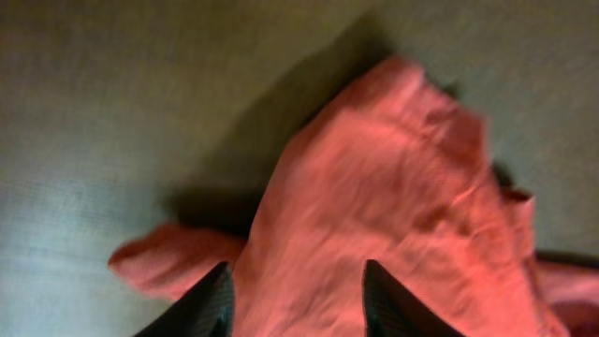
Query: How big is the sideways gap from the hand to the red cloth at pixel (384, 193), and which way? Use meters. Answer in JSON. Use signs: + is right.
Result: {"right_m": 0.037}
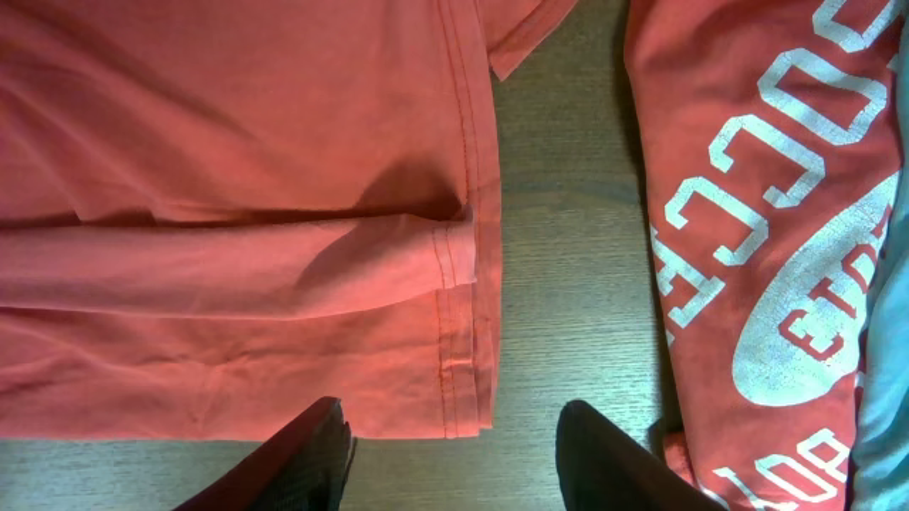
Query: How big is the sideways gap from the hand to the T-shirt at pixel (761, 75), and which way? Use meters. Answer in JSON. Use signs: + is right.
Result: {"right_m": 0.146}
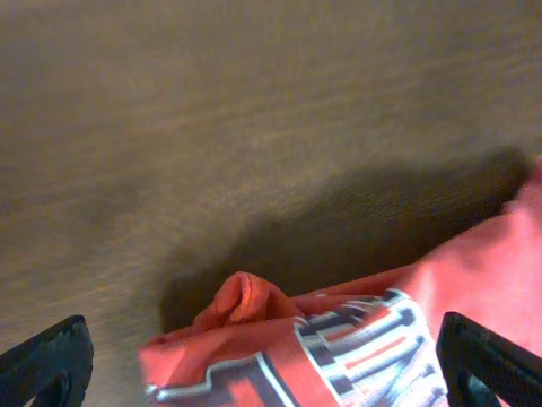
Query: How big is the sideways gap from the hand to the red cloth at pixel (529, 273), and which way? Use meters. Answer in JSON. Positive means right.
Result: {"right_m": 0.123}
